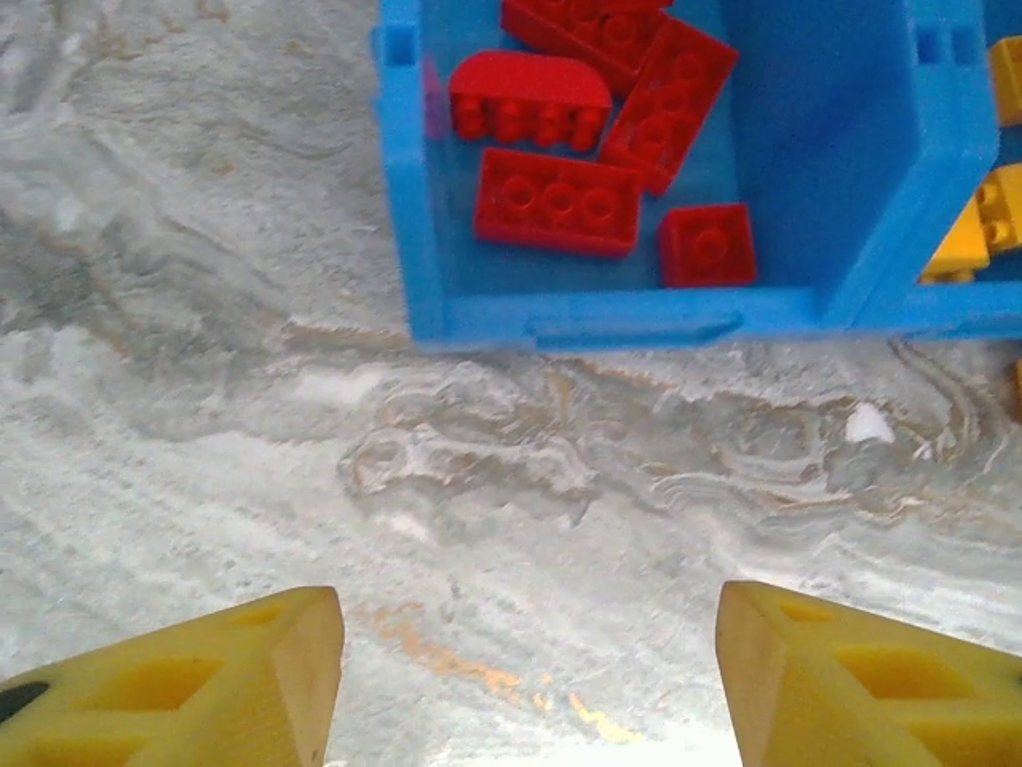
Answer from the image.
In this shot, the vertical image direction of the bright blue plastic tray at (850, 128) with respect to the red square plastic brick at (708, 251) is up.
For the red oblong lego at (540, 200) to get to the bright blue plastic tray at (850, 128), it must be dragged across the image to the right.
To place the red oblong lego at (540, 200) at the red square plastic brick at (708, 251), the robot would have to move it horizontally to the right in the image.
